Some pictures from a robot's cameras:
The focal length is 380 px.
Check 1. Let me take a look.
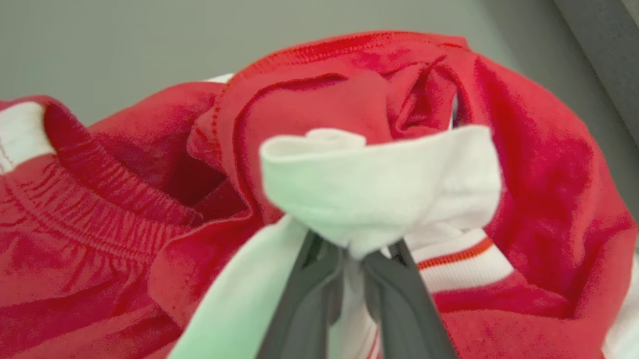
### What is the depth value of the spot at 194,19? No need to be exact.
approximately 38 centimeters

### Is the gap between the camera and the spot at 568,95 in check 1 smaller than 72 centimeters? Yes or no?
yes

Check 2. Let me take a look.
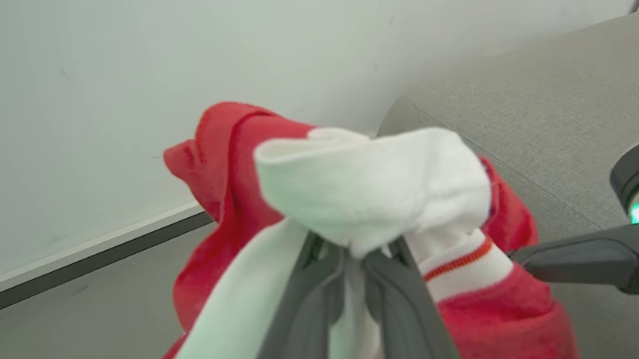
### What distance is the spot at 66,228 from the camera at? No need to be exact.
approximately 67 centimeters

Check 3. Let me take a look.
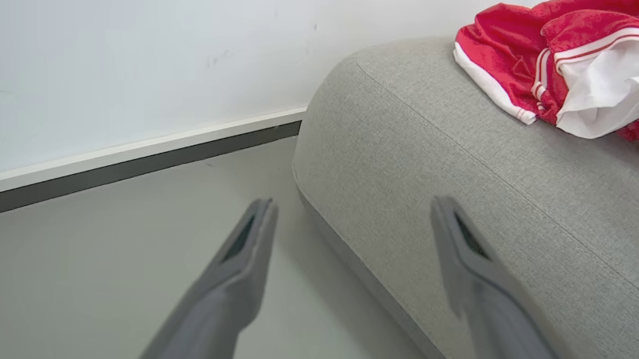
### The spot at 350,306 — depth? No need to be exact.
approximately 60 centimeters

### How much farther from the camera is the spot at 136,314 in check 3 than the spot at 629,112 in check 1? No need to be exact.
21 centimeters

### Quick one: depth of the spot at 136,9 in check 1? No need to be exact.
approximately 37 centimeters

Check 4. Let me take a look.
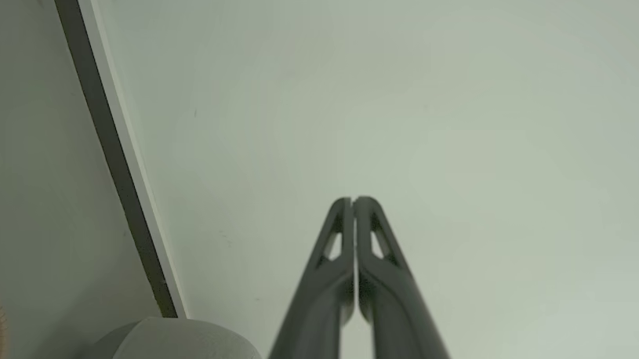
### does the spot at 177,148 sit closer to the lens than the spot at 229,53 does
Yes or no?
no

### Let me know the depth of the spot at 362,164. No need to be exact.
approximately 73 centimeters

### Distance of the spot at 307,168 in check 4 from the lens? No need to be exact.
approximately 74 centimeters

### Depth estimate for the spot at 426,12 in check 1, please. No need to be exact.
approximately 43 centimeters

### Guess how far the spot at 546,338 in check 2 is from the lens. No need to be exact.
approximately 13 centimeters

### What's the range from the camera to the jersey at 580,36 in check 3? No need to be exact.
approximately 39 centimeters

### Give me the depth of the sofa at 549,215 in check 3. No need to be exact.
approximately 35 centimeters

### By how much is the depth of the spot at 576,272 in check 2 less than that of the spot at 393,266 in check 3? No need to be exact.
34 centimeters

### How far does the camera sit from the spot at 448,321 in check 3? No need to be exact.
approximately 44 centimeters

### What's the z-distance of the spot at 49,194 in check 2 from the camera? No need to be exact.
approximately 63 centimeters

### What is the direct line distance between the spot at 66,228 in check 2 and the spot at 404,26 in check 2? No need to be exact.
approximately 75 centimeters

